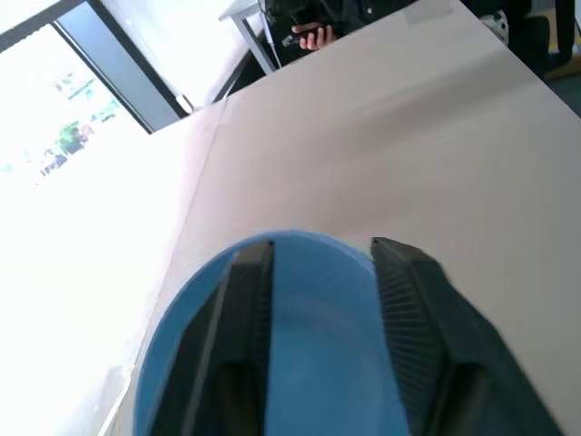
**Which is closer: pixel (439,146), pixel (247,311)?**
pixel (247,311)

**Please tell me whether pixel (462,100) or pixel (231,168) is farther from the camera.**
pixel (231,168)

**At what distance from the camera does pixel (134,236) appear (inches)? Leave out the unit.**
17.7

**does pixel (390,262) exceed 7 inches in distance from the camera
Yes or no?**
No.

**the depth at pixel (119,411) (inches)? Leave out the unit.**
11.0

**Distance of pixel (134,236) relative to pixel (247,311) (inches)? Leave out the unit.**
16.7

